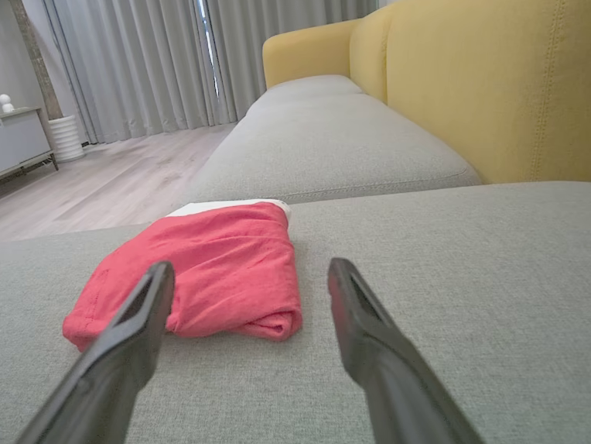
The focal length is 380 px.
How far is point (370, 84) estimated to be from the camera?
6.072 ft

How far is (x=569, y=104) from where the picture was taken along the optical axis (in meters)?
0.570

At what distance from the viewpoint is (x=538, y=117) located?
0.595 metres

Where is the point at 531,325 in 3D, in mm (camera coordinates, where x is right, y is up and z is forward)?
(147, -66, 254)

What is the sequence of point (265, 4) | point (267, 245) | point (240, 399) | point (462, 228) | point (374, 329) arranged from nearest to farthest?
point (374, 329) < point (240, 399) < point (267, 245) < point (462, 228) < point (265, 4)

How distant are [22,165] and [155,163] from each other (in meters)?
0.949

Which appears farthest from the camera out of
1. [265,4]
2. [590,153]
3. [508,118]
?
[265,4]

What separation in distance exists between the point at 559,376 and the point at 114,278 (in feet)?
0.986

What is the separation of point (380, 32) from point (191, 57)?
244.0cm

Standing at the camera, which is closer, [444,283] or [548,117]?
[444,283]

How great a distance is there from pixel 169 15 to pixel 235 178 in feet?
11.135

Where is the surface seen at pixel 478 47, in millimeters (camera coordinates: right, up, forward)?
(319, 306, 724)

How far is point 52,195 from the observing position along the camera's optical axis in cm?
217.1

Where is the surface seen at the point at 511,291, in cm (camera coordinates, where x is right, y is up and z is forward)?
(15.1, -5.0, 28.5)

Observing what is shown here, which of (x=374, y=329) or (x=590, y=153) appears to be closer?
(x=374, y=329)

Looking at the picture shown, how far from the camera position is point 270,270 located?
276mm

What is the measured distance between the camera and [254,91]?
365.9 centimetres

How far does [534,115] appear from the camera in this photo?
600mm

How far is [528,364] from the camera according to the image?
0.227 m

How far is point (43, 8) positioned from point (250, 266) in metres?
4.345

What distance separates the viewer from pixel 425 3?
3.534 feet

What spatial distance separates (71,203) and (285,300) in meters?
2.104

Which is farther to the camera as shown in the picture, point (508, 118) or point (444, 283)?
point (508, 118)
